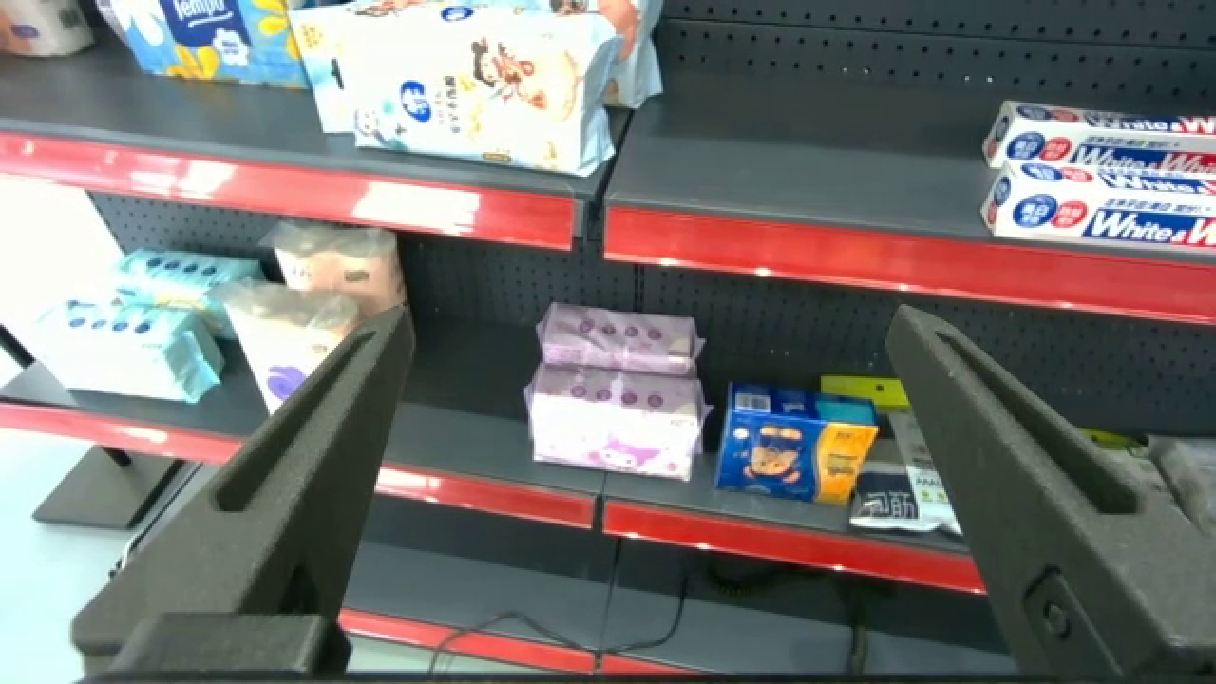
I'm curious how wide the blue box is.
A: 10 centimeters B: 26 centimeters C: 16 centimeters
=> C
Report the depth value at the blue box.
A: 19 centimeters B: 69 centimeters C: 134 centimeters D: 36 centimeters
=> B
